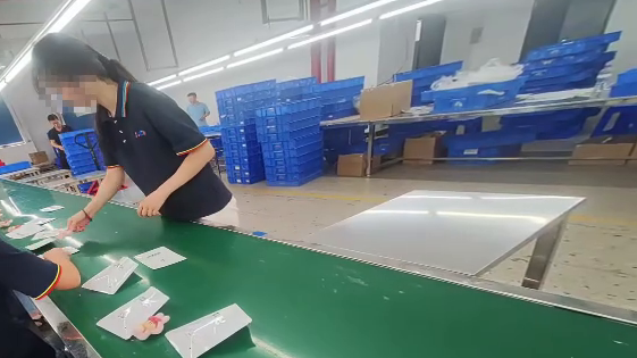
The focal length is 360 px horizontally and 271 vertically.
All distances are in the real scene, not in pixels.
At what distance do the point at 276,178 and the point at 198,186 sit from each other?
3.066 meters

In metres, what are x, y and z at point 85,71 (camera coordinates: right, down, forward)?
(-0.638, -0.433, 0.996)

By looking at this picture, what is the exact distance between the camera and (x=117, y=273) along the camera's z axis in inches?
29.29

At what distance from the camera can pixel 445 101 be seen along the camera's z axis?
3749 mm

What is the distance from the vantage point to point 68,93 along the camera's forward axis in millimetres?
986

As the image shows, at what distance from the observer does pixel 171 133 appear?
1.066 metres

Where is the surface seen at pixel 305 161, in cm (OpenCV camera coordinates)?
(-14.9, -25.2, 428.3)

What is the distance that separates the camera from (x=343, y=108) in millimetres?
4560

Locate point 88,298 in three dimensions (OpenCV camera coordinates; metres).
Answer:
(-0.487, 0.337, 0.651)

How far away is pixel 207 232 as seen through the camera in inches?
48.06

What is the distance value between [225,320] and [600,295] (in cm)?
205.7

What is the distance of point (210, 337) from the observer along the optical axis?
516mm

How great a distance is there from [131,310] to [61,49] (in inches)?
39.29

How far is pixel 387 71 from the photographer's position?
6.563 meters

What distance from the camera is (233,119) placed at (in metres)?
4.064
